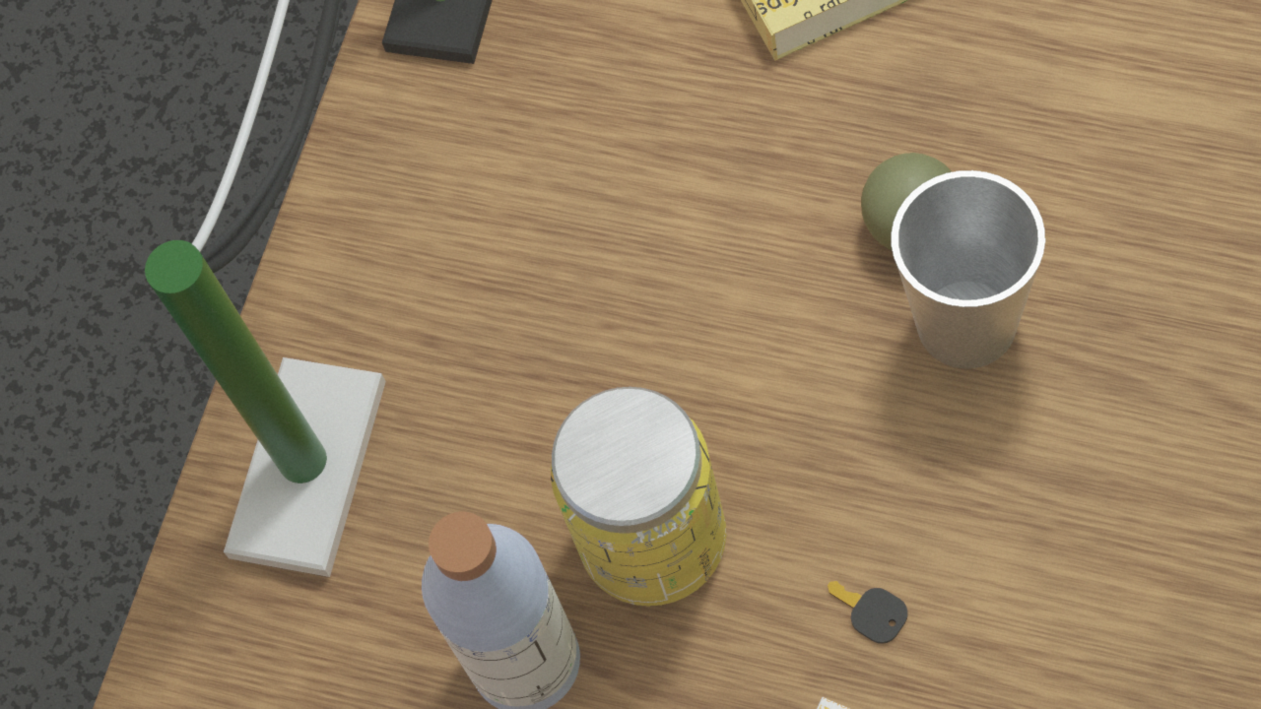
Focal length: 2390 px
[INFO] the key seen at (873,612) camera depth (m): 1.27
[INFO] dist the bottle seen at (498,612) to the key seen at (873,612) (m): 0.23
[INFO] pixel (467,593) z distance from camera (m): 1.14
